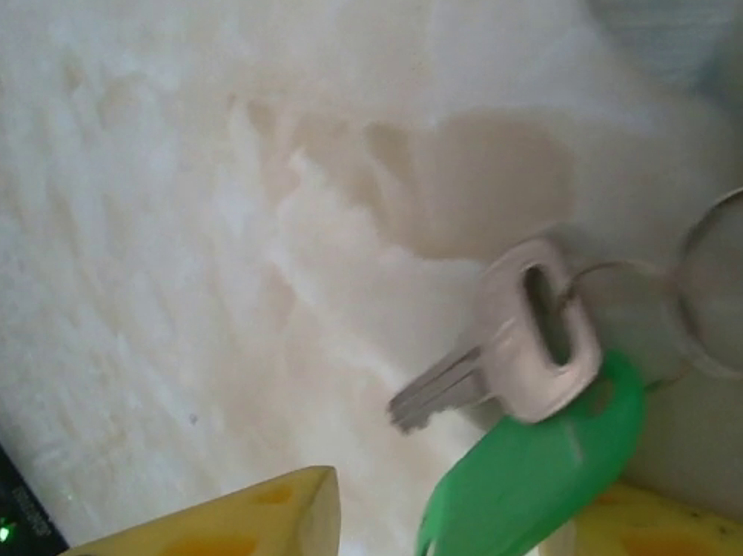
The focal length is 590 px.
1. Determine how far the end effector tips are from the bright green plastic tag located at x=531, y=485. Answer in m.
0.026 m
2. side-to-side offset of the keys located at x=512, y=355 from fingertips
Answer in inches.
right: 0.4 in
